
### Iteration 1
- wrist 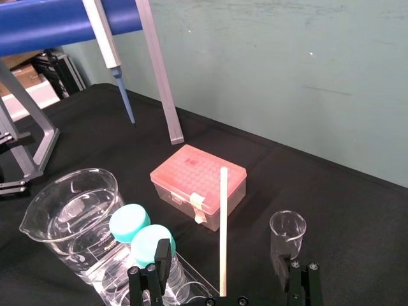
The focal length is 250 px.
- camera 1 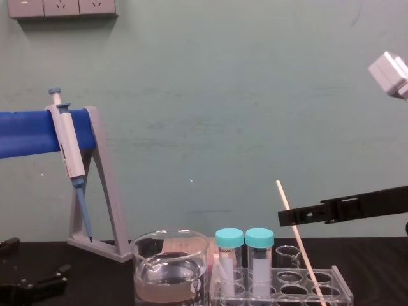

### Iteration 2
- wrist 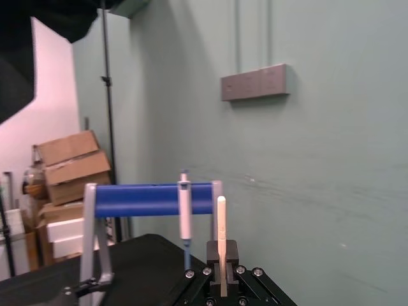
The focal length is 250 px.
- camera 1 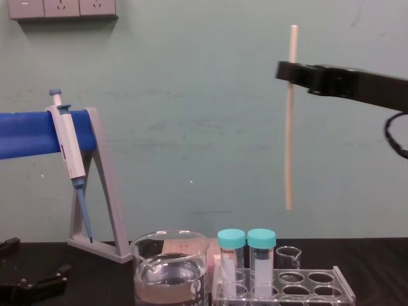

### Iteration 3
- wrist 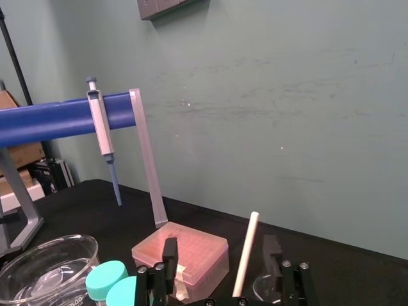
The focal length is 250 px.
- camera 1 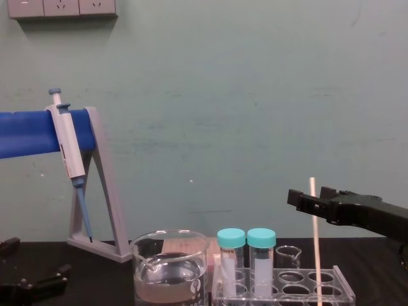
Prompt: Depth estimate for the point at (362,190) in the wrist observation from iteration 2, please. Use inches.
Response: 25.4 inches.

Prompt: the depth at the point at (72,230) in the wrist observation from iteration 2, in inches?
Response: 63.6 inches.

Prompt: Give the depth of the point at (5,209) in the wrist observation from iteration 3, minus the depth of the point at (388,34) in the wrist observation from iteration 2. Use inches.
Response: 34.1 inches.

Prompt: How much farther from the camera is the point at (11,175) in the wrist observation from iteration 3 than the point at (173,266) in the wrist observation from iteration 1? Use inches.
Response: 11.6 inches.

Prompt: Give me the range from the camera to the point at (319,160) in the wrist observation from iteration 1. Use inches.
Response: 16.3 inches.

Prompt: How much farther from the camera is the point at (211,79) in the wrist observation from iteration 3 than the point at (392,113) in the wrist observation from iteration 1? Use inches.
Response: 8.4 inches.

